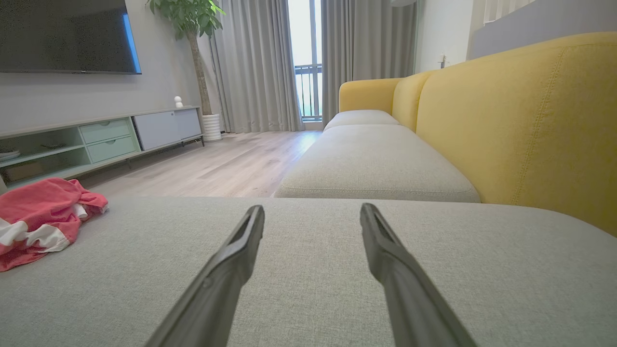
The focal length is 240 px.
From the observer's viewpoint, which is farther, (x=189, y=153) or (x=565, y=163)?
(x=189, y=153)

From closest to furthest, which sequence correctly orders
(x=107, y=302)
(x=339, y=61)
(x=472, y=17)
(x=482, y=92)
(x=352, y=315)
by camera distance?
(x=352, y=315), (x=107, y=302), (x=482, y=92), (x=472, y=17), (x=339, y=61)

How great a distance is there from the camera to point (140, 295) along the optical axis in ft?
0.862

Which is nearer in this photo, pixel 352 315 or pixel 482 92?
pixel 352 315

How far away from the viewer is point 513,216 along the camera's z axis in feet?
1.283

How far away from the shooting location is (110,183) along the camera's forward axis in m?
1.900

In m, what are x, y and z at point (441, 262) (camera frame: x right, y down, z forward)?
(0.160, 0.084, 0.284)

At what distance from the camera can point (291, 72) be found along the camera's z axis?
3557mm

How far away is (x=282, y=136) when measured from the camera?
3.466m

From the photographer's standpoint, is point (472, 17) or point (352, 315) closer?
point (352, 315)

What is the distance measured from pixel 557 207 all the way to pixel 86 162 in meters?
2.623

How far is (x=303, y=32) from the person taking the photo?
136.05 inches

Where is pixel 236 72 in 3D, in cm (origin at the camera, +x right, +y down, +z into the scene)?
(-113.2, -189.3, 371.0)

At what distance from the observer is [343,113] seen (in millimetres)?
2394

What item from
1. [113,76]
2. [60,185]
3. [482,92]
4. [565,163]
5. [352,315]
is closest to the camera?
[352,315]

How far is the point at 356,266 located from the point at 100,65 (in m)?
2.862

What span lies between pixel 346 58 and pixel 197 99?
2204 millimetres

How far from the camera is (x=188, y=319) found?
2.38 inches

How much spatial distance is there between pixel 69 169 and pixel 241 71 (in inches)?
107.34

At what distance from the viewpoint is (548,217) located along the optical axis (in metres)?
0.392

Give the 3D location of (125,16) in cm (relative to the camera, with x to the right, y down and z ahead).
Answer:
(-180.4, -174.0, 222.7)

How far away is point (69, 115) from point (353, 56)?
322.4cm

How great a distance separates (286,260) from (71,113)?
2636mm
